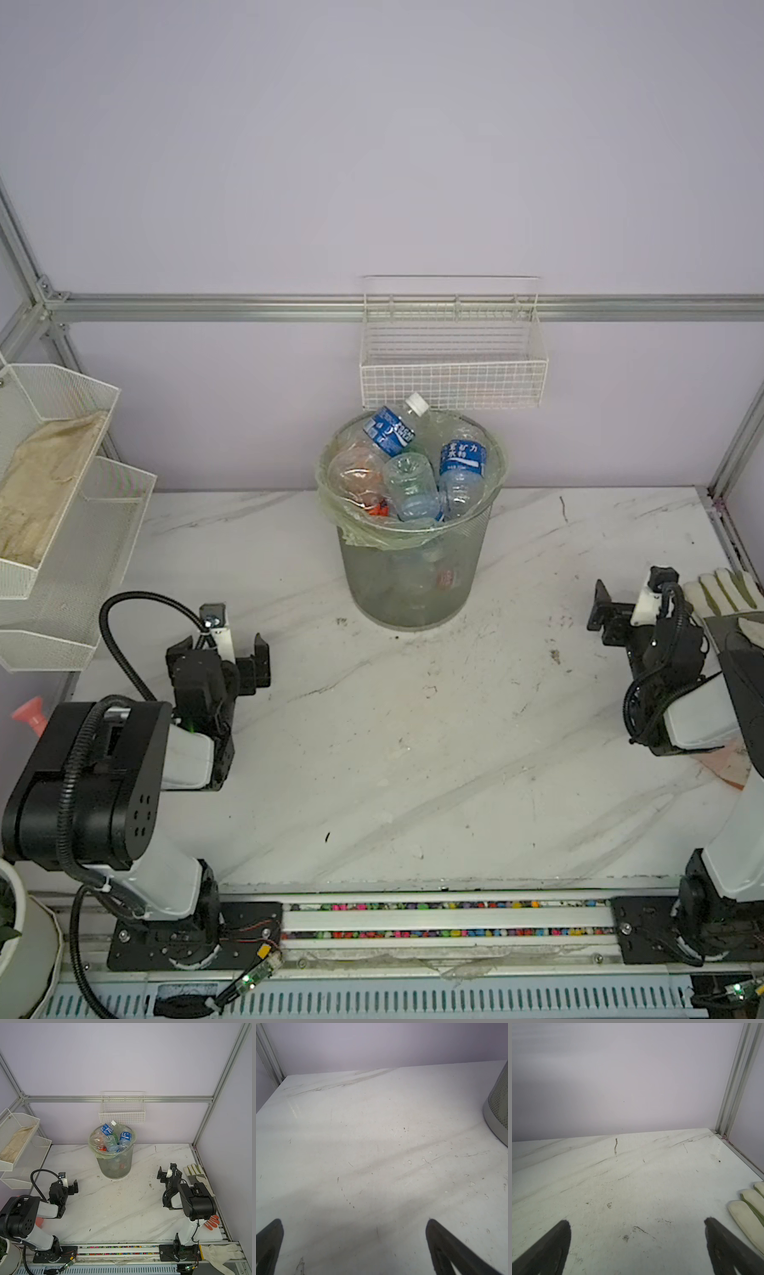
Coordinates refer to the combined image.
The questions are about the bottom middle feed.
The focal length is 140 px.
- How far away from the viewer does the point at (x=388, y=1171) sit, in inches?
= 7.4
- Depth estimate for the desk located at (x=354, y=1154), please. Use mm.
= 203
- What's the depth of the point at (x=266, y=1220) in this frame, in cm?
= 14.0
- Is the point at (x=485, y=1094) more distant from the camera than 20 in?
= No.
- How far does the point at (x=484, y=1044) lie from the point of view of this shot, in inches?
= 15.3
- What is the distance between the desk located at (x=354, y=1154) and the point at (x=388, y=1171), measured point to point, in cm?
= 5.5
